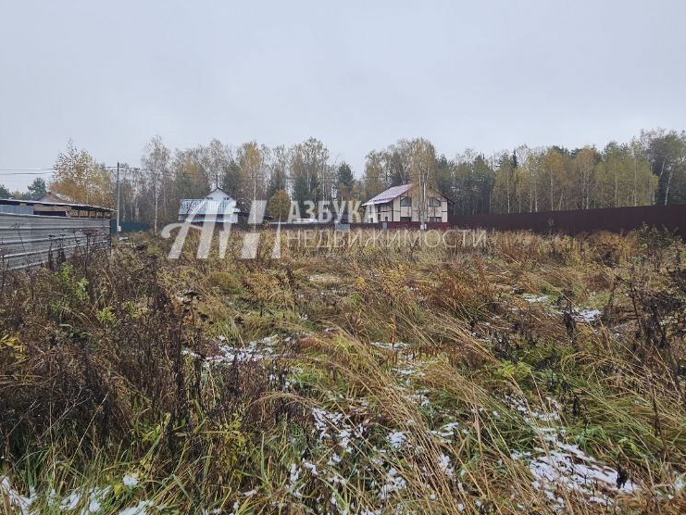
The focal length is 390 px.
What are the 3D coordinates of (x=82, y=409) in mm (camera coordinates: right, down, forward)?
(-1363, 781, 2012)

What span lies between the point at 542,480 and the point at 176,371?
5.92ft

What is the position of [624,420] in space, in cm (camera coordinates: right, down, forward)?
(150, 86, 224)

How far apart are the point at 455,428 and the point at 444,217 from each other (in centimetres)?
3591

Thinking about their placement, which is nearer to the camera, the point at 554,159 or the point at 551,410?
the point at 551,410

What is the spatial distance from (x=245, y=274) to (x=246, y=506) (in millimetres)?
4775

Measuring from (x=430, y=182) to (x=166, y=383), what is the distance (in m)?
35.9

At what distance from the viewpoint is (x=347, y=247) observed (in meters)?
10.6

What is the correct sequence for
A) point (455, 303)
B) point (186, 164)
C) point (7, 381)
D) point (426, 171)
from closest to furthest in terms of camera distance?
point (7, 381), point (455, 303), point (426, 171), point (186, 164)

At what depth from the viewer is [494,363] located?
9.47 ft

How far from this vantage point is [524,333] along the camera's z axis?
10.6ft

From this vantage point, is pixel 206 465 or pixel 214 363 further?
pixel 214 363

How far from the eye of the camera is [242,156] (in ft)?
144

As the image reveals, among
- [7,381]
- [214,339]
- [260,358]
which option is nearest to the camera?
[7,381]

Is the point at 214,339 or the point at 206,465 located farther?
the point at 214,339

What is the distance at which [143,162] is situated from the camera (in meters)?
40.1

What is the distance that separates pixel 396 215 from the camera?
36700 mm

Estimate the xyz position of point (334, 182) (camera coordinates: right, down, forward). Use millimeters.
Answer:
(-1253, -9524, 47711)

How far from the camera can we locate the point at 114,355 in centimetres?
244

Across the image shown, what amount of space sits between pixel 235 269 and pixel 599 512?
613 centimetres

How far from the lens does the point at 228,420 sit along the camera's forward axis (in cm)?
195

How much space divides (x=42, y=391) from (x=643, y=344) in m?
3.73

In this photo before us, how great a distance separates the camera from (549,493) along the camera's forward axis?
1.69 metres
